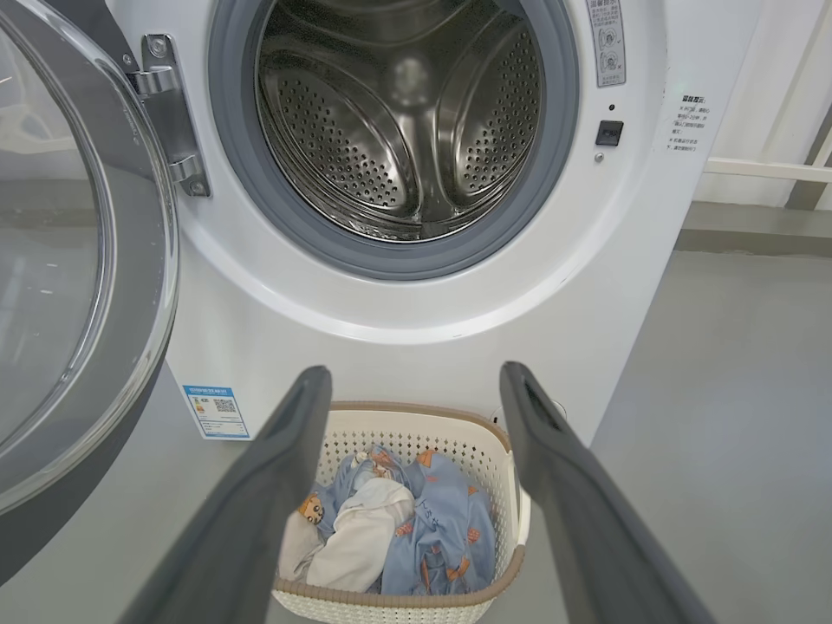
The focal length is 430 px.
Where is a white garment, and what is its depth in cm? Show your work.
Pixel: (348, 562)
Opposite edges: (334, 522), (386, 552)
Span in pixels = √((386 - 334)² + (552 - 522)²) = 60 px
Real span ≈ 6.2 cm
Distance from the camera = focal length × real span / span in pixels = 430 × 6.2 / 60 = 44.4 cm
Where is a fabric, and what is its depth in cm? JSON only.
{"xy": [441, 544], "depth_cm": 42.7}
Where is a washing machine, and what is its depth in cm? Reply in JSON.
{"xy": [348, 146], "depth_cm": 69.5}
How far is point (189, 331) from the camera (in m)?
0.493
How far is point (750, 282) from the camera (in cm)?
111.5
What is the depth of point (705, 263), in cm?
120.0
